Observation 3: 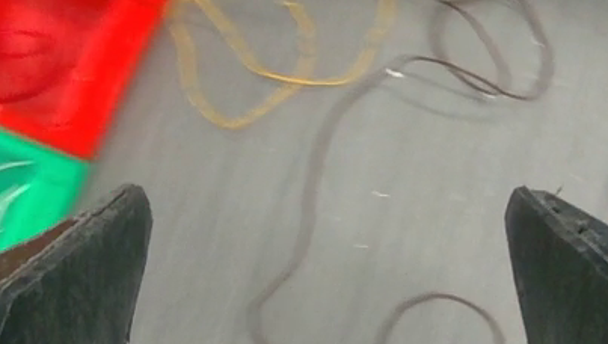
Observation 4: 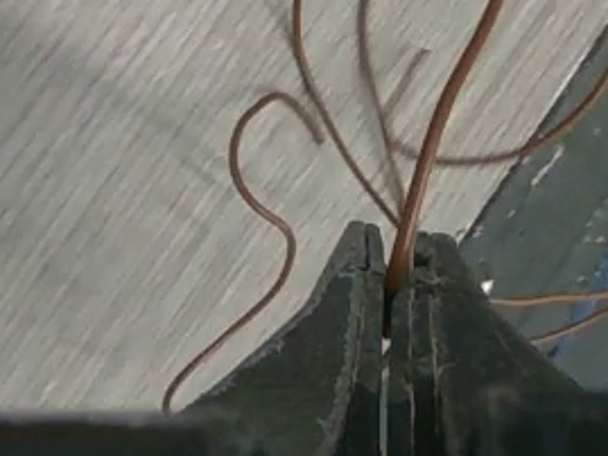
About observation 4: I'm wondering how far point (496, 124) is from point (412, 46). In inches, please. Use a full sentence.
From point (412, 46) to point (496, 124) it is 1.6 inches.
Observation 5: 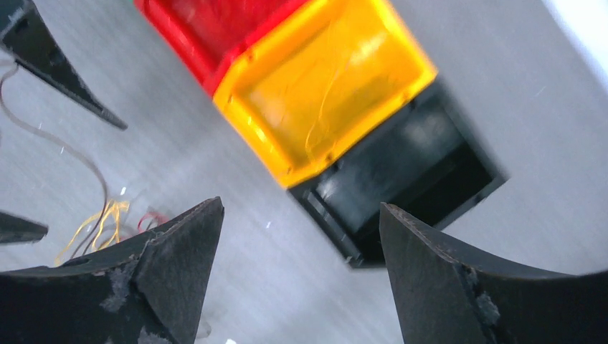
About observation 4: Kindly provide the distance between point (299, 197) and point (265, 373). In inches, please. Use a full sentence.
A string stretched from point (299, 197) to point (265, 373) would measure 6.5 inches.
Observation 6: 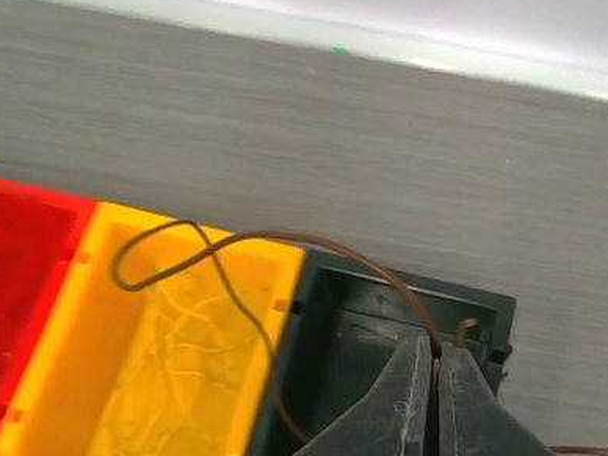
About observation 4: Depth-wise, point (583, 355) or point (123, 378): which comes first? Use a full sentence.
Looking at point (583, 355) and point (123, 378), what sits nearer the lens is point (123, 378).
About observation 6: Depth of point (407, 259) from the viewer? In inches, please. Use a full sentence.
The range from the camera to point (407, 259) is 18.0 inches.
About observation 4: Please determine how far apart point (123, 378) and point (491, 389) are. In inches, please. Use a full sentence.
Taking depth into account, point (123, 378) and point (491, 389) are 6.9 inches apart.
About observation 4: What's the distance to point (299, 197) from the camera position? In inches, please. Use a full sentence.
From where the picture was taken, point (299, 197) is about 10.0 inches away.
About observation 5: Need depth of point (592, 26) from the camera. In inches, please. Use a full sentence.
The scene depth at point (592, 26) is 13.9 inches.
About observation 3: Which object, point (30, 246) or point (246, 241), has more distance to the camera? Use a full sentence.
Between point (30, 246) and point (246, 241), the object deeper in the scene is point (246, 241).
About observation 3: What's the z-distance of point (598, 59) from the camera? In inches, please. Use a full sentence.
The z-distance from the camera to point (598, 59) is 16.3 inches.
